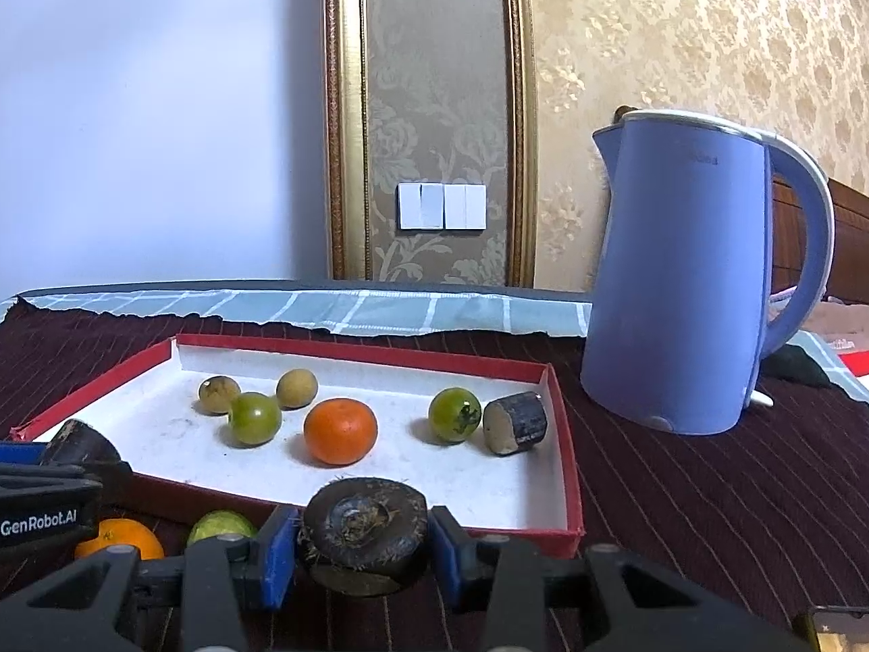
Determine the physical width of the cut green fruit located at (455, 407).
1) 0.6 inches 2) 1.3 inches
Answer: 2) 1.3 inches
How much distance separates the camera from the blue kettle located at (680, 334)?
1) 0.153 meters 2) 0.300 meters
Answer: 2) 0.300 meters
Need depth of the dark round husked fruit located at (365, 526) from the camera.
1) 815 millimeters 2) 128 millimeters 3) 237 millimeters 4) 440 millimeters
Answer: 2) 128 millimeters
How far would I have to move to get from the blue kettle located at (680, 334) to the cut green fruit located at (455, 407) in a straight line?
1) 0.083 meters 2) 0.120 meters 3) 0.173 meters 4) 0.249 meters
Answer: 3) 0.173 meters
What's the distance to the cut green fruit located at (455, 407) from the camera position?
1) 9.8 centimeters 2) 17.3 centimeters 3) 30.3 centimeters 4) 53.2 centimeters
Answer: 3) 30.3 centimeters
